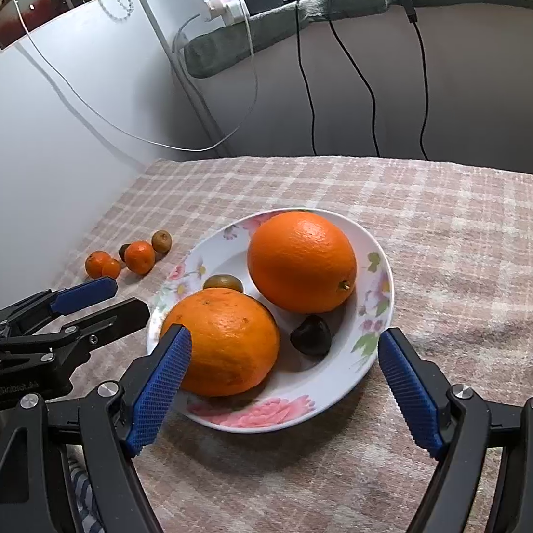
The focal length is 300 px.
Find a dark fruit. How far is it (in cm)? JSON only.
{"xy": [311, 338], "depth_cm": 17.2}
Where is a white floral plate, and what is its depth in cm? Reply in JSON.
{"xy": [300, 386], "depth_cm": 15.9}
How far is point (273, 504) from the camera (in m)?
0.125
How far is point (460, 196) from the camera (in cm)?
23.8
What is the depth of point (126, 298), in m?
0.295
